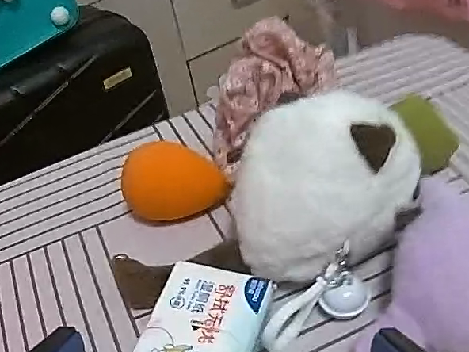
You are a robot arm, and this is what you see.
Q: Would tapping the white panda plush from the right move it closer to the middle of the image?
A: Yes
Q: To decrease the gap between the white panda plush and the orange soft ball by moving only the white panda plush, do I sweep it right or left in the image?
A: Left
